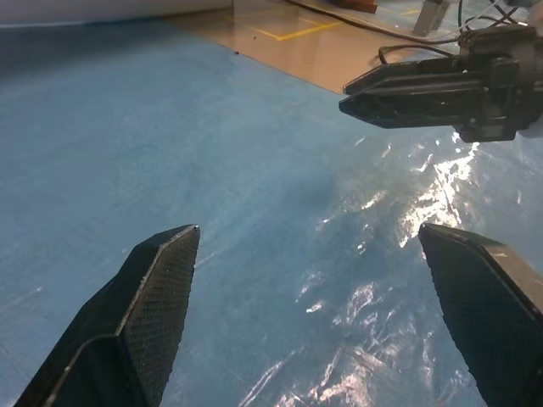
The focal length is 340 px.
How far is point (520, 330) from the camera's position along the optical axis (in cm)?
6.2

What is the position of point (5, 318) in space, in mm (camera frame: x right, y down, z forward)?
(-112, 47, 137)

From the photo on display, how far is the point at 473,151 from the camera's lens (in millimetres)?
324

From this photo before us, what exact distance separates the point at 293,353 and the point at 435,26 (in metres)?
0.76

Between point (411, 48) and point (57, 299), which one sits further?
point (411, 48)

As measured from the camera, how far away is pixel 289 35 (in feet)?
1.72

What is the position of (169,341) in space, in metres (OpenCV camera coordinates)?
(-0.025, 0.033, 0.080)

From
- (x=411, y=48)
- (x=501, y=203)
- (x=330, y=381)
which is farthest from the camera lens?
(x=411, y=48)

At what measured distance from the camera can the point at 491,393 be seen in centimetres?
6.9

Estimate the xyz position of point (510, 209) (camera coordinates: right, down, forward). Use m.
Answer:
(0.185, 0.002, 0.257)

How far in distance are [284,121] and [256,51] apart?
188 mm

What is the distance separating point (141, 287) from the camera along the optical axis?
2.67 inches

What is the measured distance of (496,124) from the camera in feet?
0.62

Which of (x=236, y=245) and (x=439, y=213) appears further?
(x=439, y=213)

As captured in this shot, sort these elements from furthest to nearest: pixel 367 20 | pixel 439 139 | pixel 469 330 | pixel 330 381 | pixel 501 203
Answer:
pixel 367 20 → pixel 439 139 → pixel 501 203 → pixel 330 381 → pixel 469 330

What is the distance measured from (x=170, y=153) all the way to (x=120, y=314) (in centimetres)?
19.8

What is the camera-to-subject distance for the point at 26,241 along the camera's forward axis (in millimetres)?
167

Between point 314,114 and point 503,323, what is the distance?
28.9cm

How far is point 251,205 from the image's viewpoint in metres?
0.22

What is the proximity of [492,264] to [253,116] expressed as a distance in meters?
0.26

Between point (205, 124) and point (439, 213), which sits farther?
point (205, 124)

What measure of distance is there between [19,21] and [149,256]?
481 millimetres

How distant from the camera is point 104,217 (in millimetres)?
188
